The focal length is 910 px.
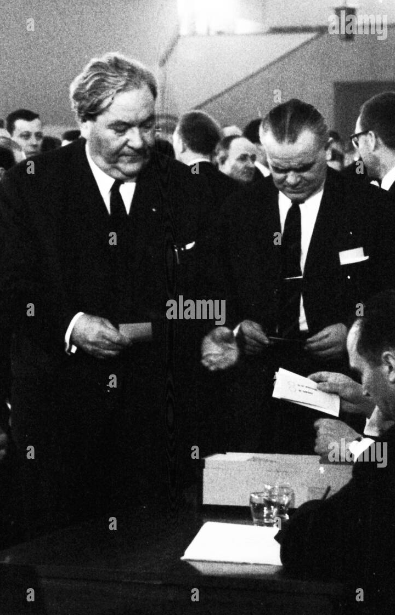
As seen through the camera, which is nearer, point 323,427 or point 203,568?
point 203,568

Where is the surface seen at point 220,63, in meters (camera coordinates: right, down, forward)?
(0.17, -1.83, 6.85)

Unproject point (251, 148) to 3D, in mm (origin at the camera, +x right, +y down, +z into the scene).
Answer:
(255, -752, 4311)

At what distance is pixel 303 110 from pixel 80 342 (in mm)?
902

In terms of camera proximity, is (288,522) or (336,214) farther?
(336,214)

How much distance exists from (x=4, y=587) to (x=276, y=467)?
63 centimetres

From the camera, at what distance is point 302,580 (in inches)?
57.1

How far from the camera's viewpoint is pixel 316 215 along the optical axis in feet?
8.90

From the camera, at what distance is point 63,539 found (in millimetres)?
1730

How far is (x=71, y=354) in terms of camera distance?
2479mm

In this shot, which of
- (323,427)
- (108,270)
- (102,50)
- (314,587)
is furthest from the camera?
(102,50)

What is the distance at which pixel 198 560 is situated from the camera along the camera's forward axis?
1.59m

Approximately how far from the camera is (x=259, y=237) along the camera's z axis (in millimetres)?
2753

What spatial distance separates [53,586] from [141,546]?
222 millimetres

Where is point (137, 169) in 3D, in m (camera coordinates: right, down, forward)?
(-0.17, -0.39, 2.55)

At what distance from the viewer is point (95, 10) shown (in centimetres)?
310

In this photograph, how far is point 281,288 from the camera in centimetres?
270

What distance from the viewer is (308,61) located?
6.82 meters

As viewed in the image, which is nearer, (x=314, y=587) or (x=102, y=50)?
(x=314, y=587)

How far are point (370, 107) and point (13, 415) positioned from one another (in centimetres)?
156

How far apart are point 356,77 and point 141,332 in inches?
200

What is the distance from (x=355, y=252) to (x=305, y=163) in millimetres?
310

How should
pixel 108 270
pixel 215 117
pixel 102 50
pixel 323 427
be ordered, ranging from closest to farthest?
pixel 323 427, pixel 108 270, pixel 102 50, pixel 215 117
